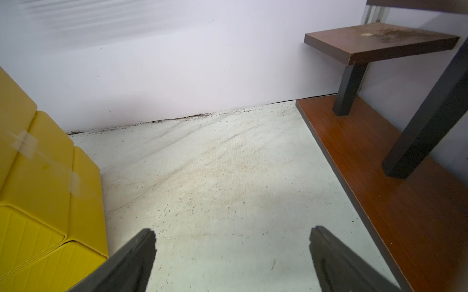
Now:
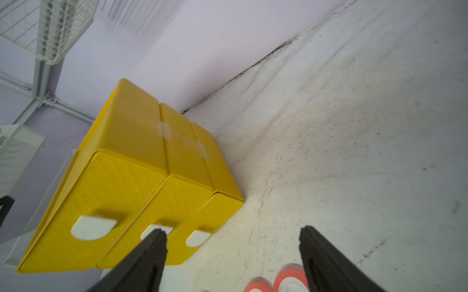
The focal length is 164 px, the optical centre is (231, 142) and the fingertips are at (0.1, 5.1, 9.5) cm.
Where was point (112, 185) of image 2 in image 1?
out of view
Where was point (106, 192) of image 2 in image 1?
out of view
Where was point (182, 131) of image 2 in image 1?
[57, 153]
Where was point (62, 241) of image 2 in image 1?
out of view
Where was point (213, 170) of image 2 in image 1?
[80, 211]
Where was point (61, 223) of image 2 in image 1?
out of view
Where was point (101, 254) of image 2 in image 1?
out of view
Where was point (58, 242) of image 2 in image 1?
out of view
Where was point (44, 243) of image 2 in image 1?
out of view
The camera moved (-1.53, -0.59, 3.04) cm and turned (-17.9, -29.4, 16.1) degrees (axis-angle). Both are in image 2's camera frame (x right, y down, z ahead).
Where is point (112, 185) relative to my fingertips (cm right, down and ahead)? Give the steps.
Match in image 1: out of view, so can't triangulate
Estimated depth ≈ 17.0 cm
Right of the camera ≈ -12.4 cm
Down from the camera ≈ 4.2 cm
Offset = (right, down, depth) - fingertips = (-12.4, 4.2, 17.0) - (0.1, 5.1, 9.5) = (-12.5, -0.9, 7.5) cm
Is that point where the fingertips would close? no
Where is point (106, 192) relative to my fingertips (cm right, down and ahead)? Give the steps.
Match in image 1: out of view, so can't triangulate
Estimated depth ≈ 17.2 cm
Right of the camera ≈ -13.1 cm
Down from the camera ≈ 4.9 cm
Offset = (right, down, depth) - fingertips = (-13.1, 4.9, 17.2) - (0.1, 5.1, 9.5) = (-13.2, -0.2, 7.7) cm
Is that point where the fingertips would close? no
